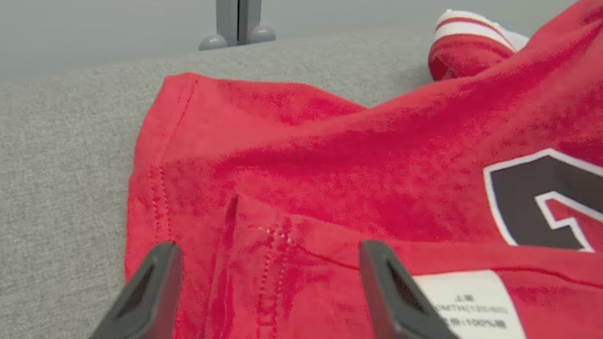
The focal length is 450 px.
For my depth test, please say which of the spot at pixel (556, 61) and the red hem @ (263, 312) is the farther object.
The spot at pixel (556, 61).
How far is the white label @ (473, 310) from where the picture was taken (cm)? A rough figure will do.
13 cm.
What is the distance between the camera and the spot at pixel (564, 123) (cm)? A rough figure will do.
18 cm.
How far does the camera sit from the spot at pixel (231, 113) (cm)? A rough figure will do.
22 cm.
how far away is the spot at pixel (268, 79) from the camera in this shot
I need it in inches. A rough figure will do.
11 in.
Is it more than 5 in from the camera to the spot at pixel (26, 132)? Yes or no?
Yes.
